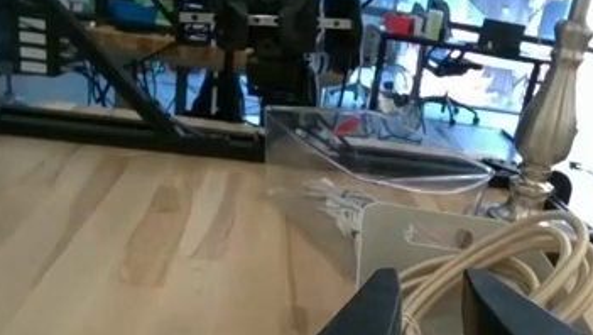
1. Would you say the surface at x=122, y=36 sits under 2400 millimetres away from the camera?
yep
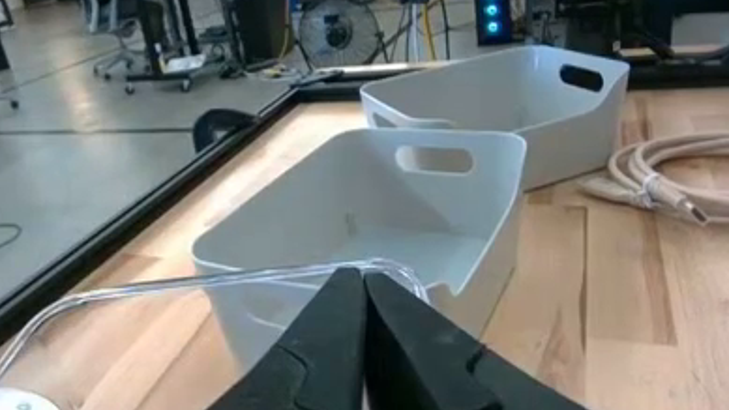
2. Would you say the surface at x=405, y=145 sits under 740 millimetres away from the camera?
yep
